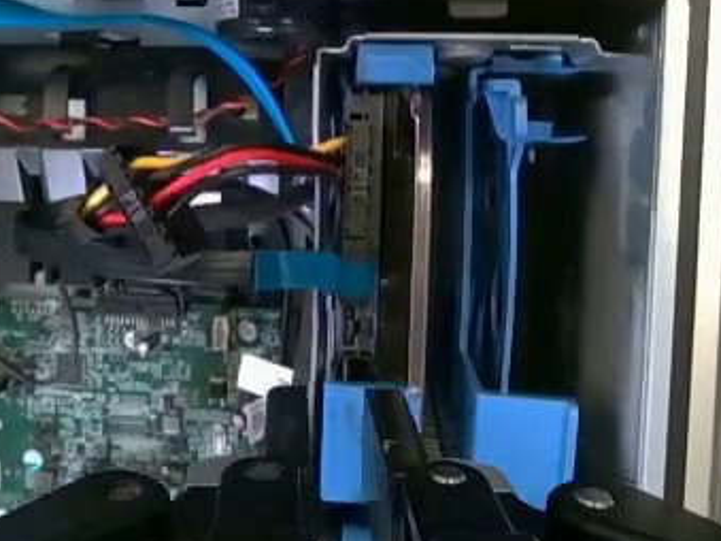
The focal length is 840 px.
### Between the spot at (494,322) and the disk @ (400,231), how far is it? Give it in inches.
Best guess: 1.8 inches.

### In this photo, does the spot at (305,277) lie less than 3 inches from the point the shot was taken from? Write 1 for yes and 0 for no.
0

### Quick one: the spot at (241,401) or the disk @ (400,231), which is farther out from the camera?
The spot at (241,401) sits farther back.

### distance from camera to the spot at (328,322)? Give it in inches.
Its depth is about 7.6 inches.

### How far does the spot at (152,539) lie from the point of view of this shot? Give it in inches.
Looks like 3.9 inches.

### I'd like the distance from the camera to the spot at (494,322). Give it in inches.
Roughly 8.7 inches from the viewpoint.

### how far away is the spot at (364,456) from the camera in this shot
Give it in inches.
The camera is 7.0 inches from the spot at (364,456).

